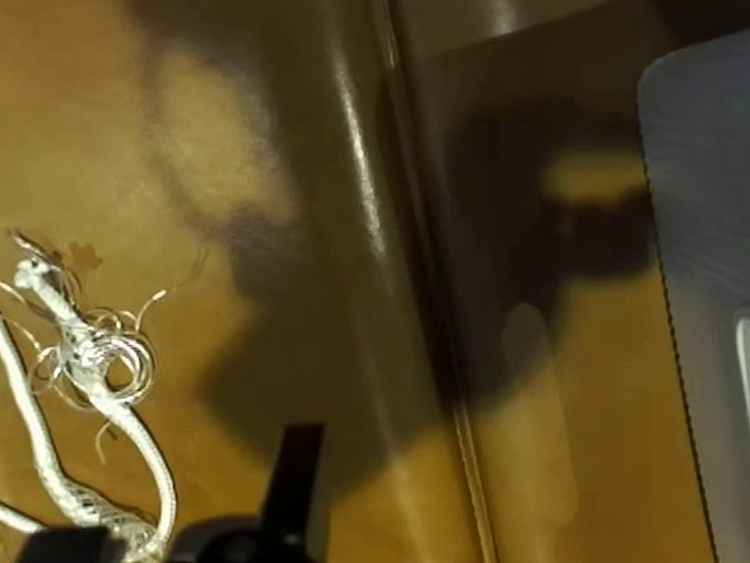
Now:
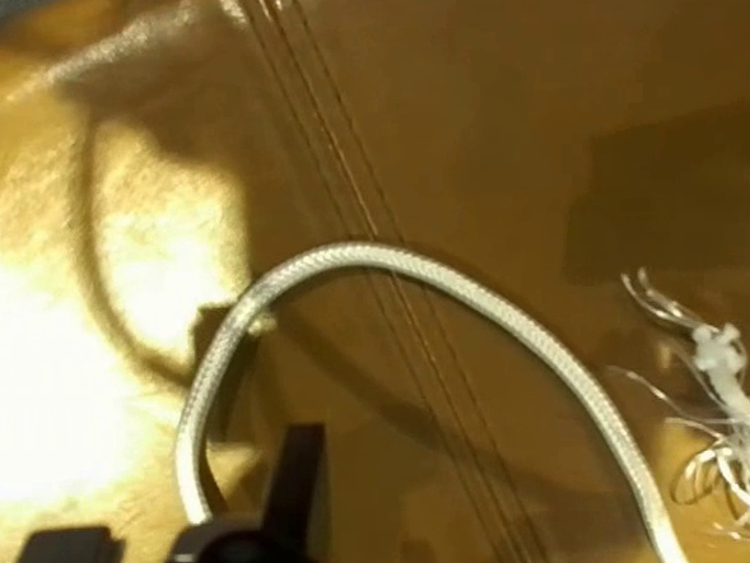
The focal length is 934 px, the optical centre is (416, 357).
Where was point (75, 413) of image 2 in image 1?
out of view
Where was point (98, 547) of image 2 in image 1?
on the gripper
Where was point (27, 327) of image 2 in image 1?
out of view
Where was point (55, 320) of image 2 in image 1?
out of view
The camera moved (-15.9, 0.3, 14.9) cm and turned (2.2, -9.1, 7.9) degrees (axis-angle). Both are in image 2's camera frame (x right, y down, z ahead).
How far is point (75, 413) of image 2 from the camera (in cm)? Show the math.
Match in image 1: out of view, so can't triangulate
Depth by eye ≈ 24.7 cm
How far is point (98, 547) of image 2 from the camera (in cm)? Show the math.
Match in image 1: it moves with the camera, so can't triangulate
Depth by eye ≈ 11.4 cm
